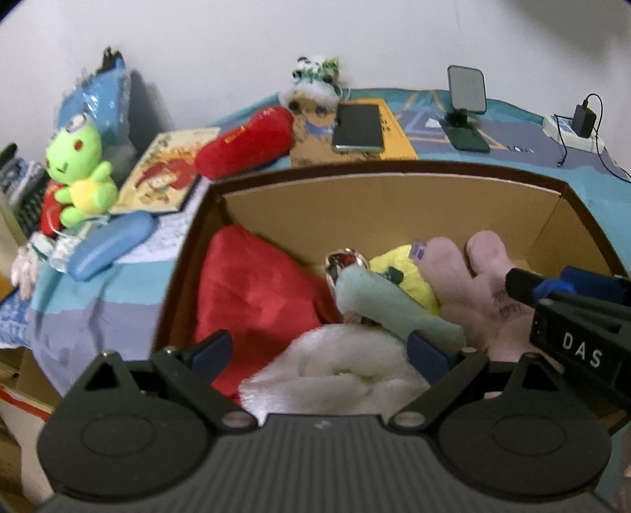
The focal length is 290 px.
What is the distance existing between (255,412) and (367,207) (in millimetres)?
175

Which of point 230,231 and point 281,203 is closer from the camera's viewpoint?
point 230,231

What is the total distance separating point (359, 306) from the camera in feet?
0.576

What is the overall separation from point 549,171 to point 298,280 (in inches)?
18.54

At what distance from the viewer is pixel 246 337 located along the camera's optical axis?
0.554 feet

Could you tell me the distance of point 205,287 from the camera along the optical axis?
6.62 inches

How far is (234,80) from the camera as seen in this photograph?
474mm

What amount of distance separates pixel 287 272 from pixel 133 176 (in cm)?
39.9

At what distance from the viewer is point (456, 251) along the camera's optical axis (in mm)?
233

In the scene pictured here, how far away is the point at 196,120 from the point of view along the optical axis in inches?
21.11

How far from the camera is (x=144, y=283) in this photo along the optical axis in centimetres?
30.6

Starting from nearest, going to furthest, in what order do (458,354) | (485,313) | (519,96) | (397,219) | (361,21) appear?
(458,354)
(485,313)
(397,219)
(361,21)
(519,96)

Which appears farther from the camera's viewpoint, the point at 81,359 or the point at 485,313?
the point at 81,359

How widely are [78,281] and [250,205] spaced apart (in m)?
0.302

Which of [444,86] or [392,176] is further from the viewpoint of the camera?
[444,86]

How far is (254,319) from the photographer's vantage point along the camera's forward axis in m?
0.176

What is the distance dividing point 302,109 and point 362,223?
33.6 cm

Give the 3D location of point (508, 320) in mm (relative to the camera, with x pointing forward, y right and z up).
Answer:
(174, 128, -40)

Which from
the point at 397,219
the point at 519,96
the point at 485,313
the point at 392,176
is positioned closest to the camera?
the point at 485,313

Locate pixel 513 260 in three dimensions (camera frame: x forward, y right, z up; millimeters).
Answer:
(278, 208, 2)

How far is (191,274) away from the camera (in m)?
0.173

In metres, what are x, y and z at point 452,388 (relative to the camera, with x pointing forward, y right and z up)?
(0.070, 0.035, -0.035)
